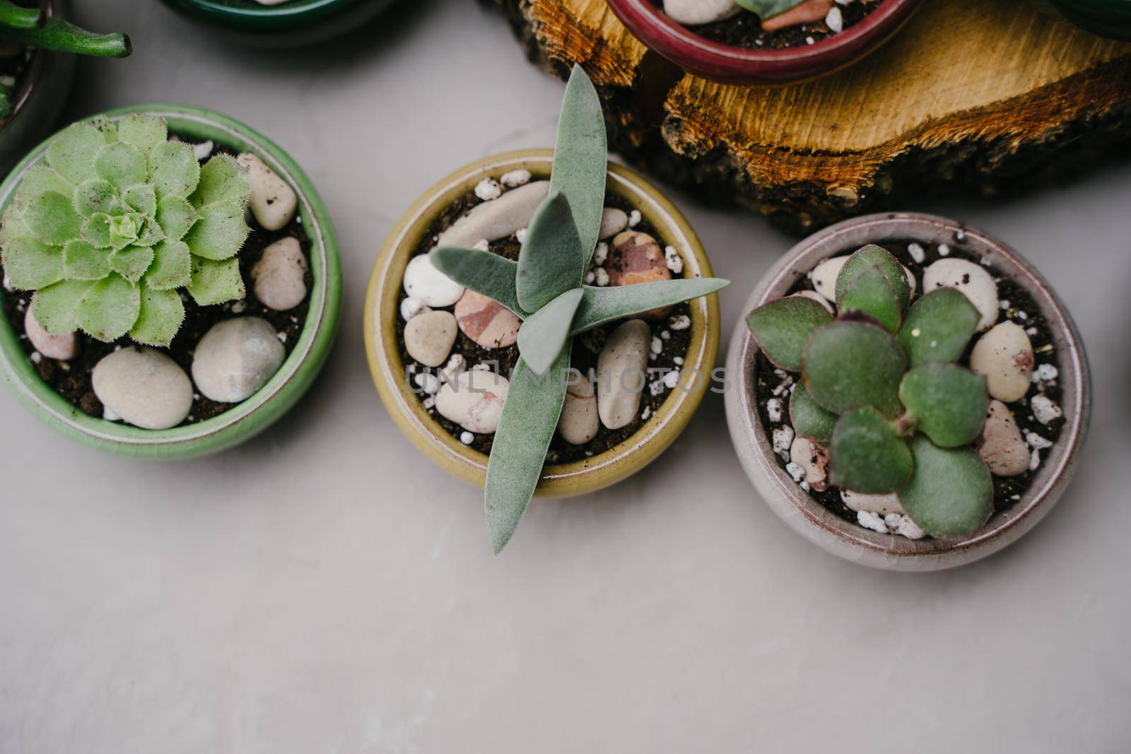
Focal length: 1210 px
Longest side of the smooth stone near (x=497, y=216) — how long? Give it in inches. Answer: About 1.5 inches, I think.
What does the mustard yellow ceramic pot near (x=473, y=458) measure across? Give it in inches. Answer: Somewhere near 4.1 inches.
Sanity check: how long is the gray-green succulent with pointed leaves near (x=552, y=301) really? Give it in inches. Answer: Probably 5.1 inches.
